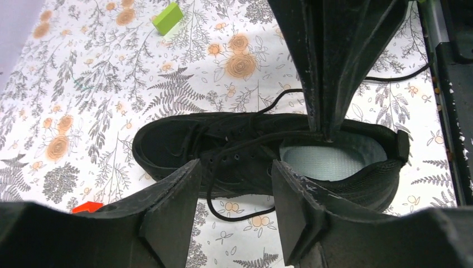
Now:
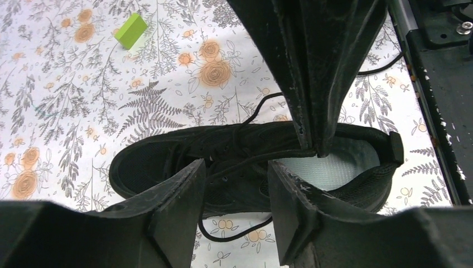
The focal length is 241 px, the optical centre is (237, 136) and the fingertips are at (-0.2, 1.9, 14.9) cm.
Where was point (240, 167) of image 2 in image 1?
[252, 147]
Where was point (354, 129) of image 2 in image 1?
[364, 126]
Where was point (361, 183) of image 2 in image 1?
[364, 176]
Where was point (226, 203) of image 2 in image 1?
[235, 181]
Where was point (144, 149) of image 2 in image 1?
[167, 126]
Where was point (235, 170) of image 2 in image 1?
[247, 150]
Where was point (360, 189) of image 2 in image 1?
[362, 182]
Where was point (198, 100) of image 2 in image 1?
[222, 89]
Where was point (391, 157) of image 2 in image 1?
[395, 154]
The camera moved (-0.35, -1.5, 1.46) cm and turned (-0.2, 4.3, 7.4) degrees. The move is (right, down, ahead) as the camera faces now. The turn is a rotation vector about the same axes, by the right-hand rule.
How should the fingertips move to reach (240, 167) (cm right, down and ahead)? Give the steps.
In image 1: (252, 147)
Lens distortion: small
With the camera's turn undone = (252, 147) rotated by (0.2, -4.3, -7.4) degrees = (235, 145)
Parallax in y = 145 - 167 = -22 px
Pixels from centre = 145 - 136 = 9 px
Depth = (focal length * move down - pixels from centre * move ahead) / parallax = (241 * (-1.5) - 9 * 1.46) / (-22) = (-361.5 - 13.14) / (-22) = -374.64 / (-22) = 17.0 cm
Right of the camera = (x - centre x) * depth / focal length = (240 - 237) * 17.0 / 241 = 0.2 cm
Down from the camera = (y - centre y) * depth / focal length = (167 - 136) * 17.0 / 241 = 2.2 cm
From the fingertips = (right, down, depth) - fingertips = (0.2, 2.2, 17.0) - (-0.2, 1.9, 14.9) = (0.4, 0.3, 2.1) cm
Between the fingers? maybe
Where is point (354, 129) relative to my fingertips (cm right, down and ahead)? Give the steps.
In image 1: (364, 126)
Lens distortion: small
With the camera's turn undone = (364, 126) rotated by (0.2, -4.3, -7.4) degrees = (340, 111)
Parallax in y = 111 - 129 = -18 px
Pixels from centre = 111 - 136 = -25 px
Depth = (focal length * move down - pixels from centre * move ahead) / parallax = (241 * (-1.5) - (-25) * 1.46) / (-18) = (-361.5 - (-36.5)) / (-18) = -325 / (-18) = 18.1 cm
Right of the camera = (x - centre x) * depth / focal length = (354 - 237) * 18.1 / 241 = 8.8 cm
Down from the camera = (y - centre y) * depth / focal length = (129 - 136) * 18.1 / 241 = -0.5 cm
From the fingertips = (right, down, depth) - fingertips = (8.8, -0.5, 18.1) - (-0.2, 1.9, 14.9) = (9.0, -2.4, 3.2) cm
Between the fingers? no
